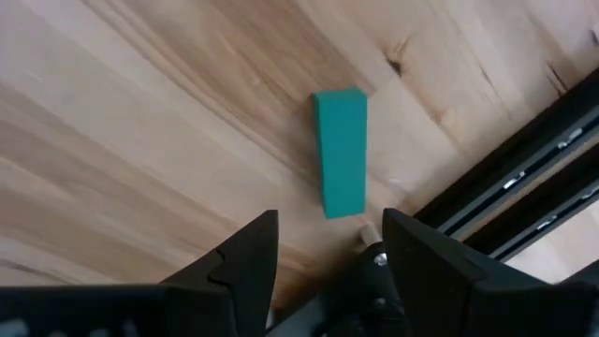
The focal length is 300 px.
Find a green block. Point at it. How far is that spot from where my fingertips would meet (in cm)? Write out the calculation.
Where the fingertips would meet: pixel (333, 221), depth ≈ 10.9 cm
Green block: pixel (340, 104), depth ≈ 14.6 cm
Forward = object depth − fingertip depth = 14.6 − 10.9 = 3.7 cm
Right of the fingertips ≈ 0.7 cm
Down from the fingertips ≈ -5.0 cm
Straight-line distance = √(forward² + right² + down²) = √(3.7² + 0.7² + (-5.0)²) = 6.3 cm
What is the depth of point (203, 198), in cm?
17.7
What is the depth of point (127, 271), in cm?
19.5
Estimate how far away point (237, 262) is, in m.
0.067
